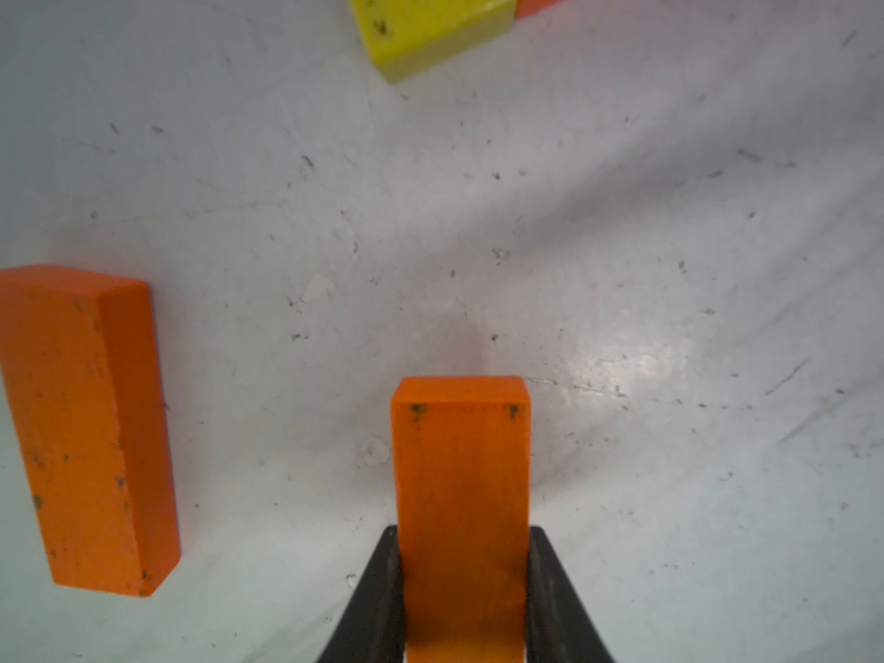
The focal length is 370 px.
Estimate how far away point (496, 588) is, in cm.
8.1
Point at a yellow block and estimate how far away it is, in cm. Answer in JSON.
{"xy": [425, 28], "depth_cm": 6.6}
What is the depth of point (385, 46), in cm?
6.7
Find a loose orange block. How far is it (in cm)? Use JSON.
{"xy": [83, 424], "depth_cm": 9.4}
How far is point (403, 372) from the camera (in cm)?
10.0
